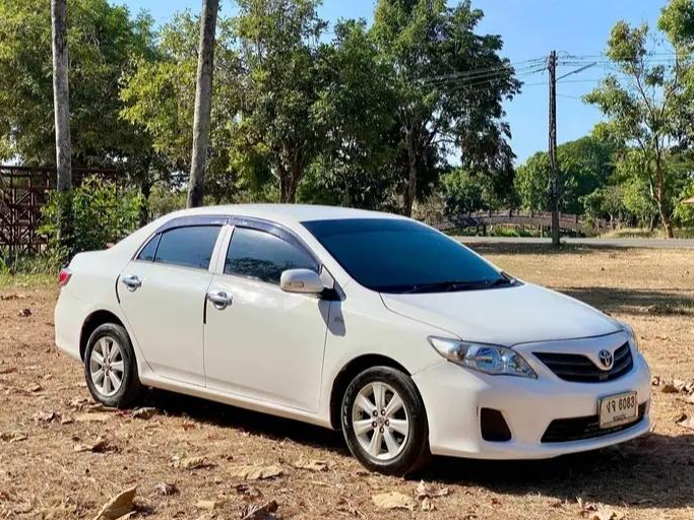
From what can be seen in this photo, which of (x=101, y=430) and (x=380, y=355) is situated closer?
(x=380, y=355)

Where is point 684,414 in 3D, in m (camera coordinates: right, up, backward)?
(2.40, -1.10, -6.41)

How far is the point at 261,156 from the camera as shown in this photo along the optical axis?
24.7 meters

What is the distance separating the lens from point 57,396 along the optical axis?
7145mm

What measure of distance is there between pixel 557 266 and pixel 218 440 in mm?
19149

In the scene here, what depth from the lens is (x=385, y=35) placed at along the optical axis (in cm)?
3700

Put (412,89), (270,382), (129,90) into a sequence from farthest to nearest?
(412,89), (129,90), (270,382)

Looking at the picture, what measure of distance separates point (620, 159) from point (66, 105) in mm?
30492

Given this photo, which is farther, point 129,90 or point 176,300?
point 129,90

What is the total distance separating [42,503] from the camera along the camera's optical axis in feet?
15.0

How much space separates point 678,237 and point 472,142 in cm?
1389

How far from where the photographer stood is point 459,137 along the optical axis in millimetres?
38563

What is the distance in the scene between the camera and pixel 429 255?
5.89m

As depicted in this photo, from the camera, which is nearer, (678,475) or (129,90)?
(678,475)

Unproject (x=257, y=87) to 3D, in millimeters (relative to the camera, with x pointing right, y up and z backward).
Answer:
(-2327, 4482, -23453)

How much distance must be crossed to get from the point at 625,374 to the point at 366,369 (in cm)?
145

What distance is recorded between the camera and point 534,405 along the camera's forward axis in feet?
15.1

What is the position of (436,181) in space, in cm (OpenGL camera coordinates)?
(412, 363, -4153)

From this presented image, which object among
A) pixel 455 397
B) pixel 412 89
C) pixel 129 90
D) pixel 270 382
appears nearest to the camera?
pixel 455 397

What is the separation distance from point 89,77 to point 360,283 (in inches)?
1042

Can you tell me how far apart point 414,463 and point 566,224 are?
209ft

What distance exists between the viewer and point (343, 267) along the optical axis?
17.8 ft

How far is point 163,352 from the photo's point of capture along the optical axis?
6184mm
